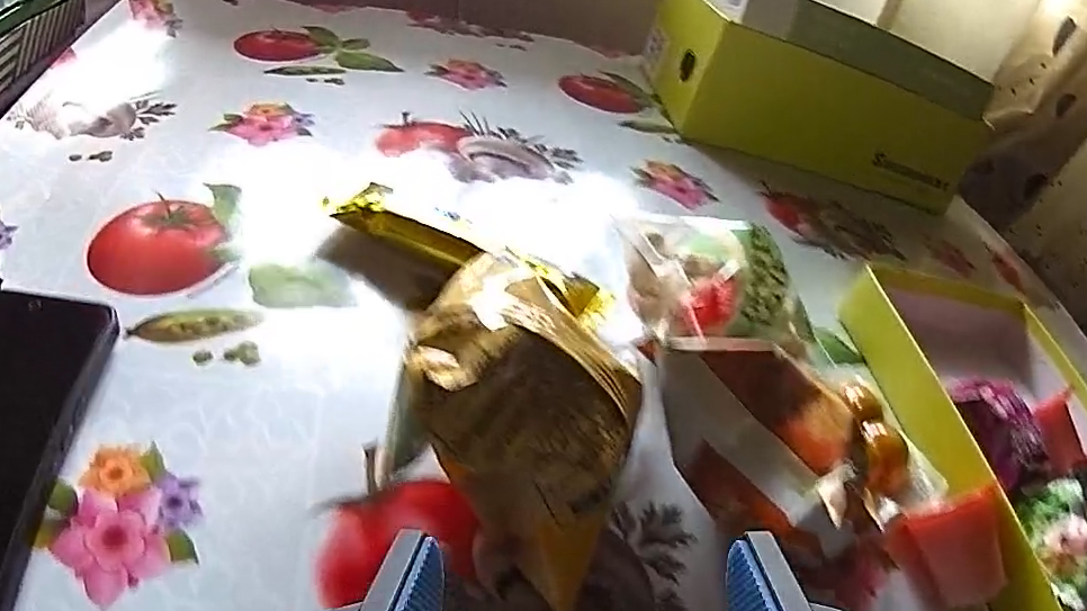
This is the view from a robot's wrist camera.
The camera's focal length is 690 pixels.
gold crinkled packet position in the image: column 522, row 406
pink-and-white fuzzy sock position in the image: can't see any pink-and-white fuzzy sock
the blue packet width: blue packet not found
